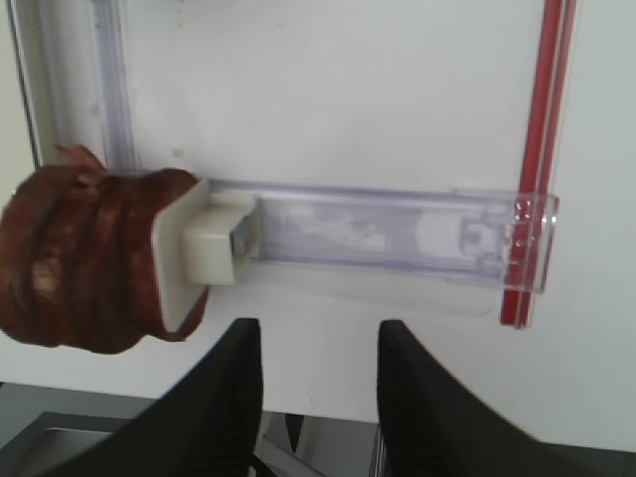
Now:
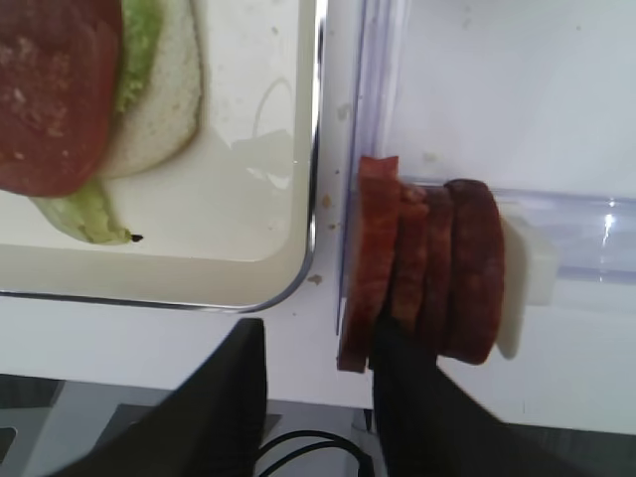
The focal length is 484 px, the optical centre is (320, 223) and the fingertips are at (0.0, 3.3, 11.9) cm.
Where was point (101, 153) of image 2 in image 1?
out of view
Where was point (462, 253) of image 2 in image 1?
[126, 232]
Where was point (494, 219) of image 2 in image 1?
[162, 200]
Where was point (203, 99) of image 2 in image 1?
out of view
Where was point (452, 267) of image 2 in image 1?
[117, 246]
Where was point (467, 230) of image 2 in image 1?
[134, 211]
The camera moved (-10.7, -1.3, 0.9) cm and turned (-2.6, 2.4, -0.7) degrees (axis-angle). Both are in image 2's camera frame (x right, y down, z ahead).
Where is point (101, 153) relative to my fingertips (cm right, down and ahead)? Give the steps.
Match in image 1: out of view, so can't triangulate
Depth ~ 16.5 cm
Right of the camera = (x - centre x) * depth / focal length = (101 - 320) * 16.5 / 484 = -7.5 cm
Down from the camera = (y - centre y) * depth / focal length = (153 - 223) * 16.5 / 484 = -2.4 cm
From the fingertips = (right, down, depth) - fingertips = (-7.5, -2.4, 16.5) - (0.0, 3.3, 11.9) = (-7.5, -5.7, 4.6) cm
Between the fingers? no
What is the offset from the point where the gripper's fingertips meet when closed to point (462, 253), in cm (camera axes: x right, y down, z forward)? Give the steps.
Match in image 1: (126, 232)
Lens distortion: small
With the camera's turn undone = (126, 232) rotated by (2.6, -2.4, 0.7) degrees = (102, 207)
Parallax in x = 102 - 462 = -360 px
Pixels from centre = 102 - 320 = -218 px
Depth = (focal length * move right - pixels from centre * move ahead) / parallax = (484 * (-10.7) - (-218) * 0.9) / (-360) = (-5178.8 - (-196.2)) / (-360) = -4982.6 / (-360) = 13.8 cm
Right of the camera = (x - centre x) * depth / focal length = (462 - 320) * 13.8 / 484 = 4.0 cm
Down from the camera = (y - centre y) * depth / focal length = (253 - 223) * 13.8 / 484 = 0.9 cm
From the fingertips = (right, down, depth) - fingertips = (4.0, 0.9, 13.8) - (0.0, 3.3, 11.9) = (4.0, -2.4, 1.9) cm
Between the fingers? no
